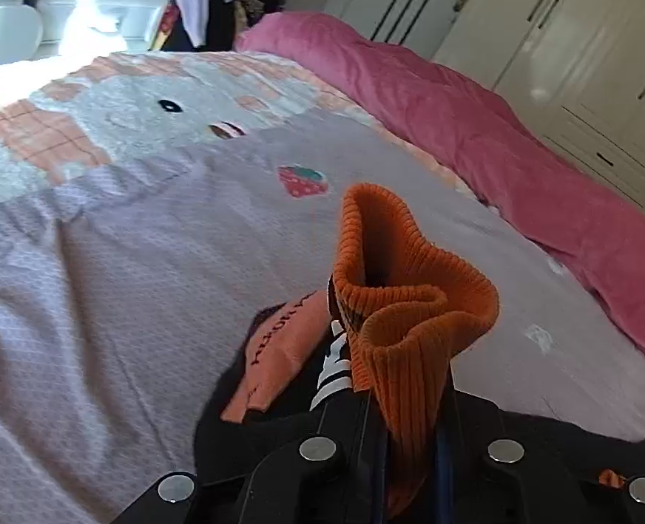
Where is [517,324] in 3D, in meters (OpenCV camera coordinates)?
(0.187, 0.062, 0.410)

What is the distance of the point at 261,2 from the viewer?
1.753m

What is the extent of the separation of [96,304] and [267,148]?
11.19 inches

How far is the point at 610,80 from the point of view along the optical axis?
2089 mm

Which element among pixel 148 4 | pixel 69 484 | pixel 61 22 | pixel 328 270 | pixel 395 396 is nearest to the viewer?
pixel 395 396

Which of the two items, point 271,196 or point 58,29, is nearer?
point 271,196

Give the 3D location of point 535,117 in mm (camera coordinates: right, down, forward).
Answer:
(1225, -856, 2364)

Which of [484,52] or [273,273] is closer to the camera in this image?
[273,273]

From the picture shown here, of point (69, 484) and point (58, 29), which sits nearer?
point (69, 484)

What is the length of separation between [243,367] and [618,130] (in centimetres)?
276.5

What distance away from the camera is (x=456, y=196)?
58.0 centimetres

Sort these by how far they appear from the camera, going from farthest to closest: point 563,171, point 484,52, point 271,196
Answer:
point 484,52 → point 563,171 → point 271,196

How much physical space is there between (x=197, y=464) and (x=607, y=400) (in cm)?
39.2

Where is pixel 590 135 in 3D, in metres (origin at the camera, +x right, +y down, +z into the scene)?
(1.550, -0.756, 2.269)

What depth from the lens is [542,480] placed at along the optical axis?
6.1 cm

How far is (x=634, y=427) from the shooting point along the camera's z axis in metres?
0.354

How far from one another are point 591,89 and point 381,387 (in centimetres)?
276.3

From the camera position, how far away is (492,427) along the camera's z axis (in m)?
0.079

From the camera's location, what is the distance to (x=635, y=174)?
2.234 metres

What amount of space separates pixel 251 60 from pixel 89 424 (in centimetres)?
71.0

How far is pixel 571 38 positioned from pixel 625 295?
226.1 cm

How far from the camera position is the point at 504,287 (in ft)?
1.490

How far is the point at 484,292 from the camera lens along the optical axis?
0.103 meters
